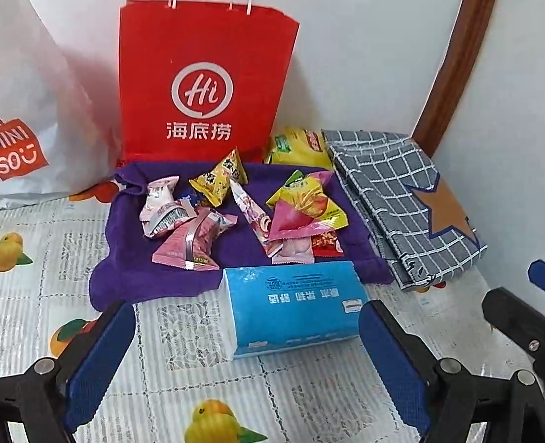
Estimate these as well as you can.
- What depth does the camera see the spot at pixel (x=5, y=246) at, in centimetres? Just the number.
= 29.4
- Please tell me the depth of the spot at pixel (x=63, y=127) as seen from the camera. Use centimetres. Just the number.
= 30.1
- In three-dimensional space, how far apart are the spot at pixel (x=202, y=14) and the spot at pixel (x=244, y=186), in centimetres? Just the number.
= 27.5
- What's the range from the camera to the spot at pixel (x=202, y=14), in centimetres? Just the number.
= 29.6
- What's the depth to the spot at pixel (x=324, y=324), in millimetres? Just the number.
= 289
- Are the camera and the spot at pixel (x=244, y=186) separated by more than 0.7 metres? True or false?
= False
